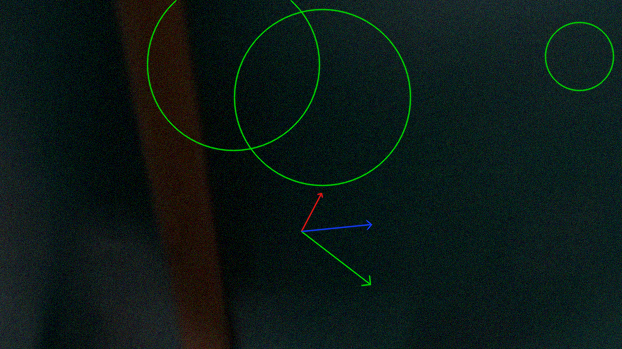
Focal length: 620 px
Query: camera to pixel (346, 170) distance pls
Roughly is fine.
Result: Pixel (346, 170) appears at a camera distance of 8 centimeters.
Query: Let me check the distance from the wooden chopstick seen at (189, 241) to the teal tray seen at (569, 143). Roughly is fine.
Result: A straight line from the wooden chopstick seen at (189, 241) to the teal tray seen at (569, 143) would be 5 centimeters long.
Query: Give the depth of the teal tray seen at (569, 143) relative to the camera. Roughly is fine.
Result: The teal tray seen at (569, 143) sits 9 centimeters from the camera.
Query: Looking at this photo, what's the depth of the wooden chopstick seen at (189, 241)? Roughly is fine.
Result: The z-distance from the camera to the wooden chopstick seen at (189, 241) is 8 centimeters.
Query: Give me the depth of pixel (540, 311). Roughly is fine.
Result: The z-distance from the camera to pixel (540, 311) is 10 centimeters.
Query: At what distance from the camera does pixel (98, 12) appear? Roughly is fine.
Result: The estimated depth of pixel (98, 12) from the camera is 7 centimeters.
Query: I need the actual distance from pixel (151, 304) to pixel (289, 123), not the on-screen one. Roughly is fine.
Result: The real-world distance between pixel (151, 304) and pixel (289, 123) is approximately 3 centimeters.
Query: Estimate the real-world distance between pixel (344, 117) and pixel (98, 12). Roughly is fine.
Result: From pixel (344, 117) to pixel (98, 12) it is 3 centimeters.
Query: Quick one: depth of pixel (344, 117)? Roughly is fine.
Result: The estimated depth of pixel (344, 117) from the camera is 8 centimeters.
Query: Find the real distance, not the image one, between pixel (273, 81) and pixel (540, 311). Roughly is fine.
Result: From pixel (273, 81) to pixel (540, 311) it is 5 centimeters.
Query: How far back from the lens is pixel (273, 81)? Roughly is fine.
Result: Pixel (273, 81) sits 8 centimeters from the camera.
